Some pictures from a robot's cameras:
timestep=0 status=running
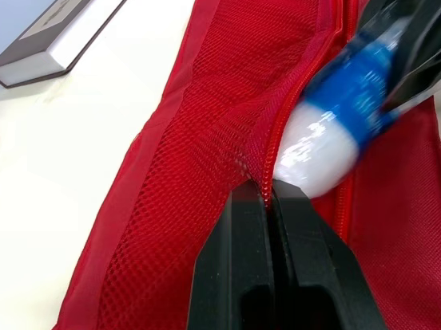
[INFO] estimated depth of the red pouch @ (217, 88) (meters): 0.16
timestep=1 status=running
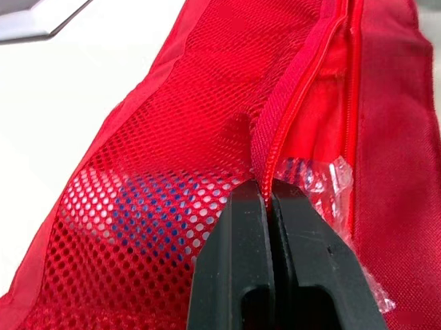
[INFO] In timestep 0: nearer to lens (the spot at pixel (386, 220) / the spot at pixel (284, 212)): spot at pixel (284, 212)
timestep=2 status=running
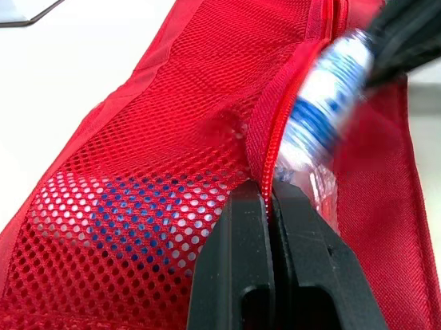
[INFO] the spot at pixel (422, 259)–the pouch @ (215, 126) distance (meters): 0.09
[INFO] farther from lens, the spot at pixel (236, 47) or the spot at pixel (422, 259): spot at pixel (236, 47)
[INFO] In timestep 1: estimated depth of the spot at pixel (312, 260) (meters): 0.06
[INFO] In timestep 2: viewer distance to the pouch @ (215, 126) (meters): 0.13
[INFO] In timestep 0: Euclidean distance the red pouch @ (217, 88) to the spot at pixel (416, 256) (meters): 0.11
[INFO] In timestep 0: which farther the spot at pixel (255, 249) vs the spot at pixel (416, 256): spot at pixel (416, 256)
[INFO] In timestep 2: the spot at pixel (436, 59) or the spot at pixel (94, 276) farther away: spot at pixel (436, 59)
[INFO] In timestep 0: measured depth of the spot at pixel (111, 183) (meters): 0.19
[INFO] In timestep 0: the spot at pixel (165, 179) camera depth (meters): 0.14
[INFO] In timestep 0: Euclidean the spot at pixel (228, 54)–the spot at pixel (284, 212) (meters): 0.13
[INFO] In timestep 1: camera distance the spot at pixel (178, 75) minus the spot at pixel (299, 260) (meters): 0.10
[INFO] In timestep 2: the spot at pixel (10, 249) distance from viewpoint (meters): 0.12
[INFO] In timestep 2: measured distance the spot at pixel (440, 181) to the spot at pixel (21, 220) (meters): 0.16
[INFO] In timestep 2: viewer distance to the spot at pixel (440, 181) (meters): 0.12
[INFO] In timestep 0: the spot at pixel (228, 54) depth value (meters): 0.18
